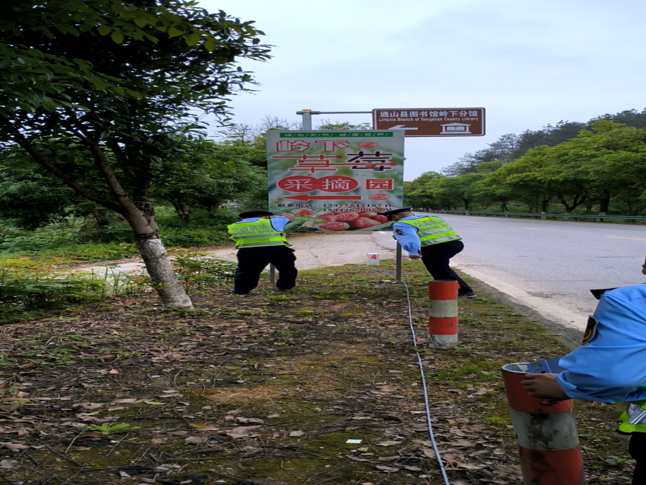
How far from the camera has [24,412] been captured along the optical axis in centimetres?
370

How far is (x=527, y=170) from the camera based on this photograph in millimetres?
50772

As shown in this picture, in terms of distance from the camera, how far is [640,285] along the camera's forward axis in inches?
65.4

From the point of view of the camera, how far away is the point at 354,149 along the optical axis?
9.72 metres

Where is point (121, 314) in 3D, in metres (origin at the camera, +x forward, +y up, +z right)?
(7.10, -0.86, -2.41)

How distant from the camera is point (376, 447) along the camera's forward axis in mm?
3261

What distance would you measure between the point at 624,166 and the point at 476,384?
35071mm

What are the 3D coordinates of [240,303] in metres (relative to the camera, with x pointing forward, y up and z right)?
(8.21, -0.84, -1.13)

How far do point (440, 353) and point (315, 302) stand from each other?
3.17 meters

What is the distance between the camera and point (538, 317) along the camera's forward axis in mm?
6885

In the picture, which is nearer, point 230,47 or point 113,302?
point 230,47

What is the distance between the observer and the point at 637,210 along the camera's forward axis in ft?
142

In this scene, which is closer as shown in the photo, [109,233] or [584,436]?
[584,436]

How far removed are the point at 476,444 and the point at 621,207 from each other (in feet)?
172

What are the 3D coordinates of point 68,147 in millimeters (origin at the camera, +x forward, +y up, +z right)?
(6544, 1055, -2817)

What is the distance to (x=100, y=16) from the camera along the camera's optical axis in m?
3.65

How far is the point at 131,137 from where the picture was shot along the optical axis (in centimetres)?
614

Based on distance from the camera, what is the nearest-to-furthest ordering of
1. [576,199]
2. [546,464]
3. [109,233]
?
[546,464]
[109,233]
[576,199]

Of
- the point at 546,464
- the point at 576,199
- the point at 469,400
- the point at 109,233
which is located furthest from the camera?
the point at 576,199

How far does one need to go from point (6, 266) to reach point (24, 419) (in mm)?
6038

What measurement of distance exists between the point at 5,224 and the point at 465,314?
2051 cm

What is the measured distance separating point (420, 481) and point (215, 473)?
100cm

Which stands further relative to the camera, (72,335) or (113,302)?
(113,302)
